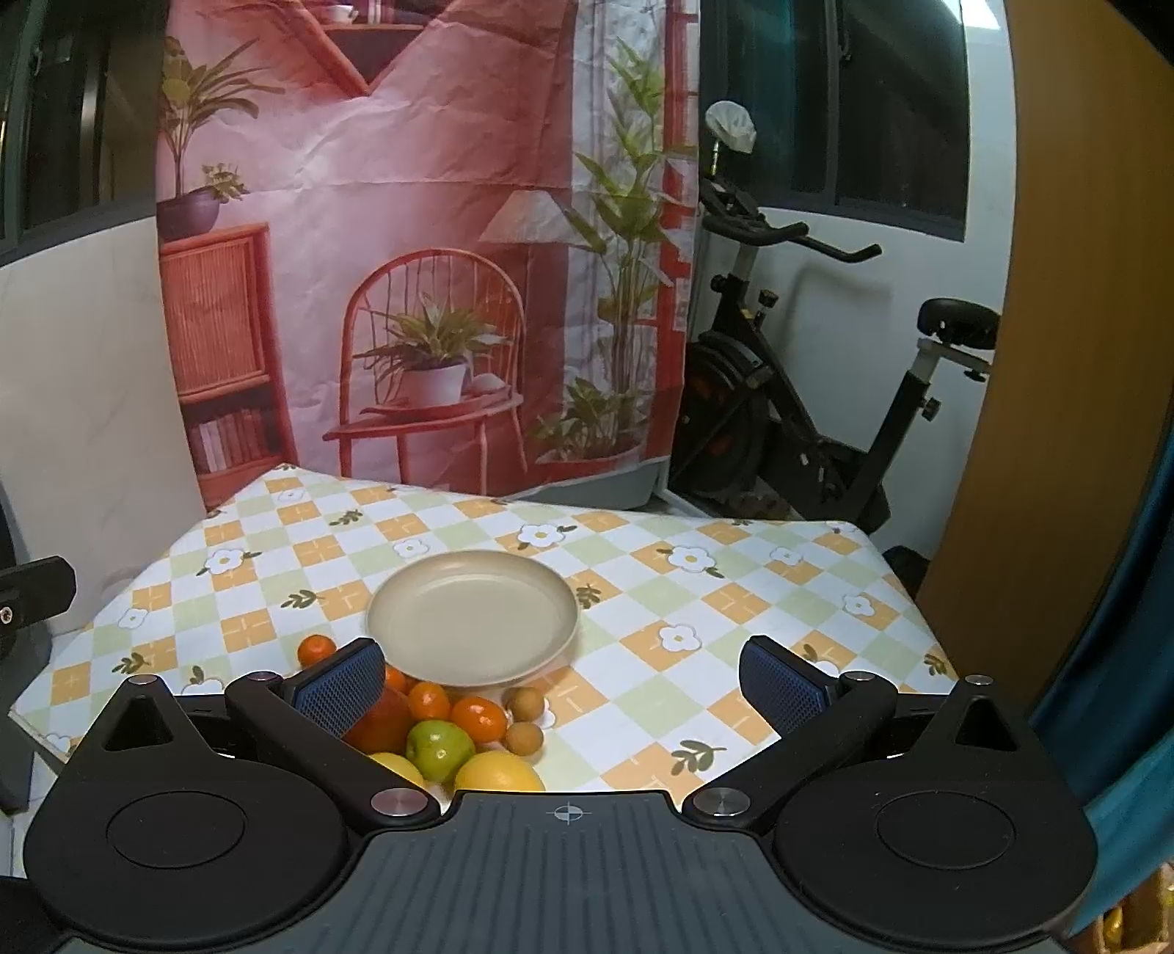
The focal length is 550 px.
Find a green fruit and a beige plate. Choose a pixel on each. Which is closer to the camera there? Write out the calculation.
Green fruit: pixel (438, 746), depth ≈ 34.2 cm
Beige plate: pixel (470, 617), depth ≈ 51.5 cm
Compare the depths: 34.2 < 51.5
Closer to the camera: green fruit
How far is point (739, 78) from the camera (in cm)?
150.3
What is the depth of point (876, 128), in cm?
112.7
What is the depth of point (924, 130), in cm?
98.8
